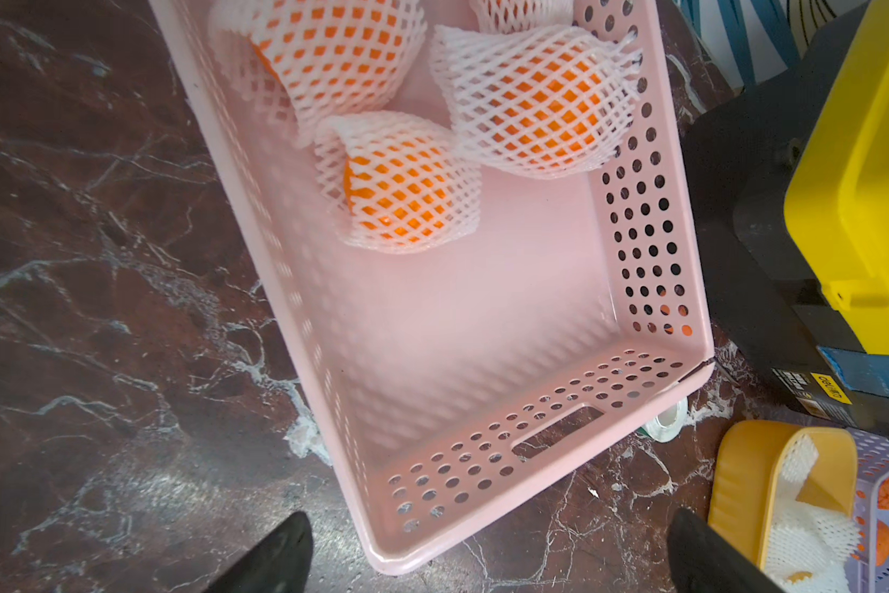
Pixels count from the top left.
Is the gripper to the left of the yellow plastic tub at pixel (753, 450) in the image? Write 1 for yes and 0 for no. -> 1
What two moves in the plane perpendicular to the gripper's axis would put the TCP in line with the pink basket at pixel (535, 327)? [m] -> 0.037 m right, 0.048 m down
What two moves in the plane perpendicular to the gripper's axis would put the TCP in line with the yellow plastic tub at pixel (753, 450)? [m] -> 0.266 m right, 0.185 m down
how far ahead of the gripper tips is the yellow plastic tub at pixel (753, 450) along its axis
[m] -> 0.207 m
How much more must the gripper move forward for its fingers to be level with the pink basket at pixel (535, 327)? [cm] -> 19.5 cm
